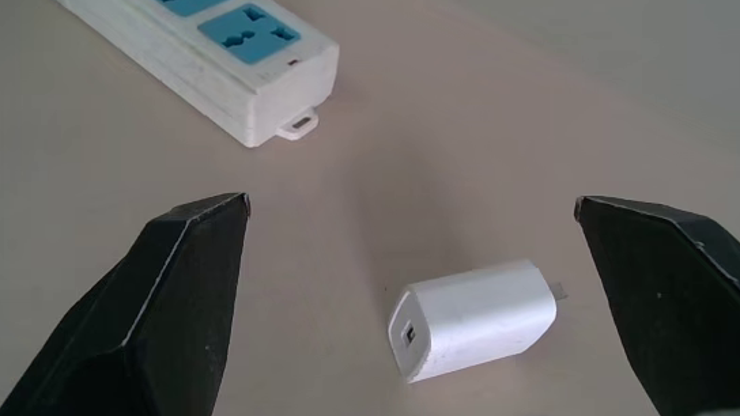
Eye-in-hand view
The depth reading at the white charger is 6.9 inches.
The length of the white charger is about 2.4 inches.
